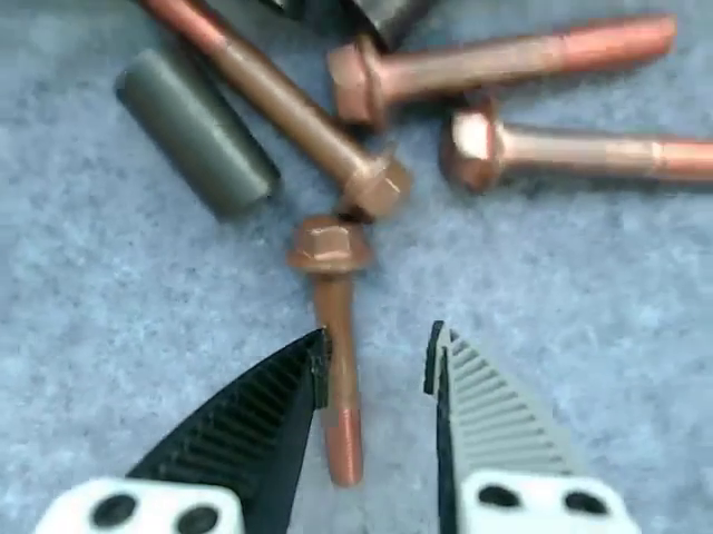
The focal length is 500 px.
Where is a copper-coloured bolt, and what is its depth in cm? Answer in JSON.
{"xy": [481, 147], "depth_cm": 11.8}
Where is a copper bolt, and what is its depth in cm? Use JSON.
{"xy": [370, 80], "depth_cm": 11.4}
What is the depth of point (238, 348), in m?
0.138
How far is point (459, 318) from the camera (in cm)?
13.9
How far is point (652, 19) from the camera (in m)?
0.116
